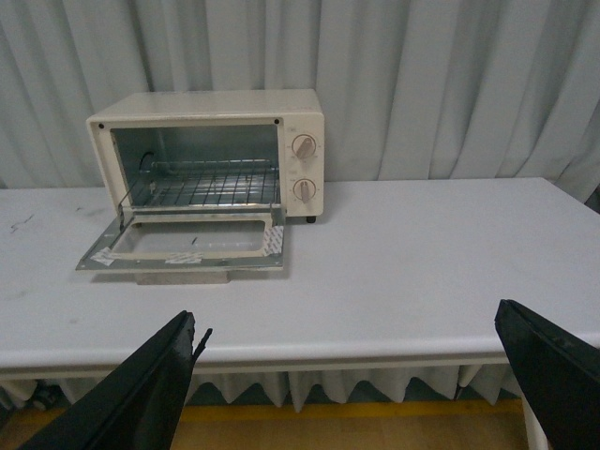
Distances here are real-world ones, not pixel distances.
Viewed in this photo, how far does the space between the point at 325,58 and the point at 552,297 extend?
0.529 m

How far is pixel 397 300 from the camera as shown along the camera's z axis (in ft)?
1.641

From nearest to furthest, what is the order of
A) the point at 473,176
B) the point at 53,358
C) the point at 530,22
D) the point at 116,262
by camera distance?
the point at 53,358 → the point at 116,262 → the point at 530,22 → the point at 473,176

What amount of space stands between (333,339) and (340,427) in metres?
0.696

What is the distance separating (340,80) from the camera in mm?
691

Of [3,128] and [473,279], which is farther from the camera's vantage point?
[3,128]

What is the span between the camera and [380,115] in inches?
29.54

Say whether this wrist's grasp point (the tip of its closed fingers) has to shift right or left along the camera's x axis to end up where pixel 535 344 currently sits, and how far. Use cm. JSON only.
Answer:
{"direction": "right", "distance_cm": 4.6}

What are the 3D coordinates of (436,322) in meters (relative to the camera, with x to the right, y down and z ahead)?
(0.170, 0.116, 0.465)

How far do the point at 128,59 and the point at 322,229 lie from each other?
0.466 m

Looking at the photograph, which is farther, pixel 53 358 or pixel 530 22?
pixel 530 22

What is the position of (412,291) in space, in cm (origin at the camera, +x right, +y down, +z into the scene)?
(15.5, 8.5, 51.5)

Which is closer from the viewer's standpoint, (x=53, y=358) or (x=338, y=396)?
(x=53, y=358)

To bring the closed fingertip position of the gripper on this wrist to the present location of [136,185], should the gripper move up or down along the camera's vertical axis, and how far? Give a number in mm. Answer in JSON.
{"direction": "up", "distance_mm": 100}

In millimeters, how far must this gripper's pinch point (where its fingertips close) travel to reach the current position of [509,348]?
47

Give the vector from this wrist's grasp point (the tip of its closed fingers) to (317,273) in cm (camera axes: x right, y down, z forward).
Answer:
(1.7, 4.2, 45.3)

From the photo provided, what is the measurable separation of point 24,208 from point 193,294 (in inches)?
18.94

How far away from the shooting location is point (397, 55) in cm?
69.9

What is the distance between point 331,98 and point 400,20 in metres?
0.181

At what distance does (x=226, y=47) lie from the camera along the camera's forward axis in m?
0.671

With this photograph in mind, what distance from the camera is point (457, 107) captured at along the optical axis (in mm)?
755

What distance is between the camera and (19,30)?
0.650 meters

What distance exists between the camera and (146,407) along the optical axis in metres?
0.075

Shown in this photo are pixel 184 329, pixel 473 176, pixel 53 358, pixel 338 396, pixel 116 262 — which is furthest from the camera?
pixel 338 396

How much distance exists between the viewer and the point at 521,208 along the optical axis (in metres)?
0.751

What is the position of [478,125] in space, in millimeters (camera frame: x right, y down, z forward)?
(357, -209, 743)

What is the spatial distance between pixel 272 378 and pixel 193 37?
30.53 inches
